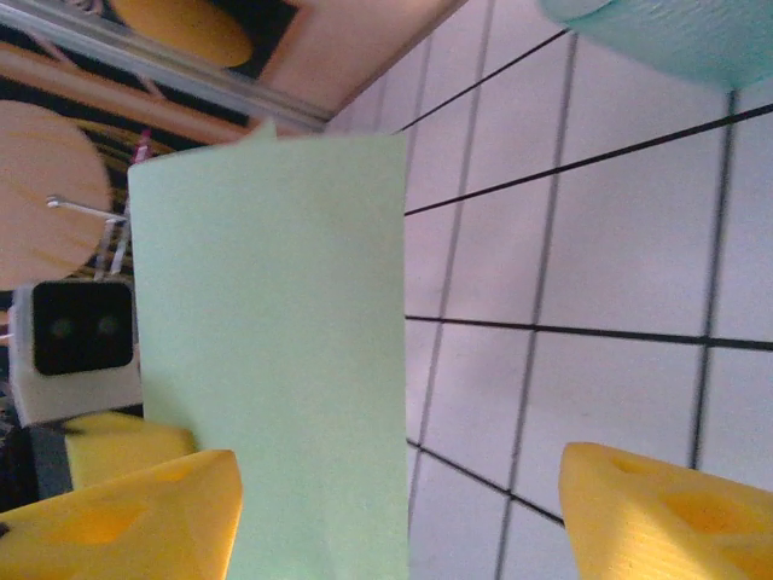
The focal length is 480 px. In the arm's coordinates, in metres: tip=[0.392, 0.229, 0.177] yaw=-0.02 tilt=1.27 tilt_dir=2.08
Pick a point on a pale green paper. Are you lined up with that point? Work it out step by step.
Pale green paper: pixel (269, 241)
Spot straight below the gripper: right of the picture
Offset right in the picture ≈ -0.040 m
Offset up in the picture ≈ 0.073 m
Picture right, in the arm's axes = (cos(yaw), sin(yaw)) = (cos(-0.02), sin(-0.02)) = (1.000, -0.020)
Picture up, in the arm's axes = (-sin(yaw), cos(yaw)) = (0.020, 1.000)
Move = offset right × picture right + offset up × picture up = -0.040 × (1.000, -0.020) + 0.073 × (0.020, 1.000) = (-0.039, 0.074) m
New position = tip + move = (0.392, 0.229) + (-0.039, 0.074) = (0.353, 0.303) m
Length of the move = √((-0.039)² + 0.074²) = 0.084 m
Lined up (within 0.02 m)? 0.084 ≥ 0.02, so no
